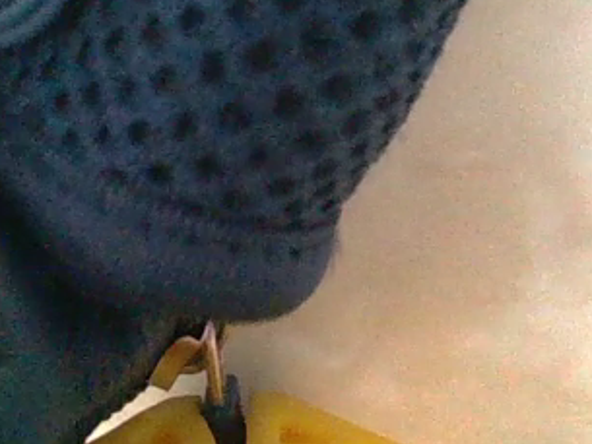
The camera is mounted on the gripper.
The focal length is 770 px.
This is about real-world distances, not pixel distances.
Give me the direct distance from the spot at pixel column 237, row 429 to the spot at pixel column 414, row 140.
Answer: ~3.8 centimetres
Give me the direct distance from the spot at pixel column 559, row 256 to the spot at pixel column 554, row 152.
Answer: ~1.2 centimetres
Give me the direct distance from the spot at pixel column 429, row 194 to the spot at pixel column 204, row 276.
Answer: ~4.3 centimetres
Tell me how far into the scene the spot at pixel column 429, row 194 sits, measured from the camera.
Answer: 9.1 centimetres, roughly.
